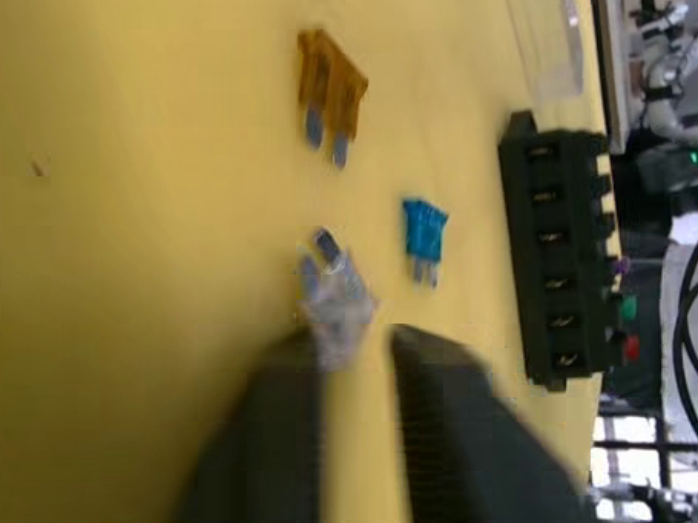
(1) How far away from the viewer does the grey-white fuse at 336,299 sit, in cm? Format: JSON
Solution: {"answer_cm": 10.1}
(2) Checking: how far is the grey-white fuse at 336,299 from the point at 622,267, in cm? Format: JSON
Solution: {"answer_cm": 16.9}
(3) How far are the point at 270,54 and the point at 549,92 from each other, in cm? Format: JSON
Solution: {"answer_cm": 23.4}
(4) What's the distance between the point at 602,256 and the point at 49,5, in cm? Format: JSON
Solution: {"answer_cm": 20.3}
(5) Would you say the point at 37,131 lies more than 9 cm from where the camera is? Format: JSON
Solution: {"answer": false}
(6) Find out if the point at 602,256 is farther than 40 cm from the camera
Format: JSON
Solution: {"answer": false}
